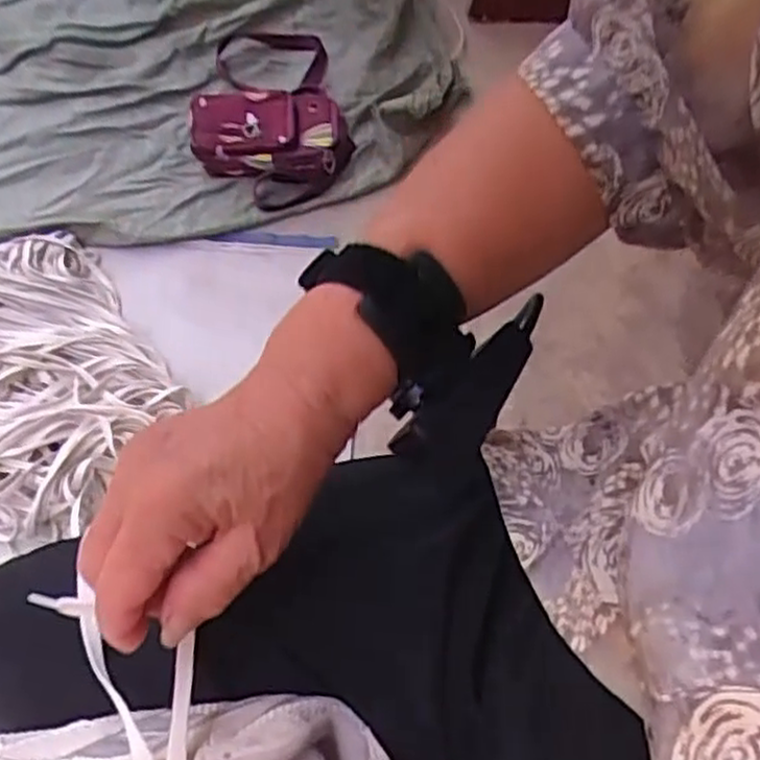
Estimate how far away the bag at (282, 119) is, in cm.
101.4
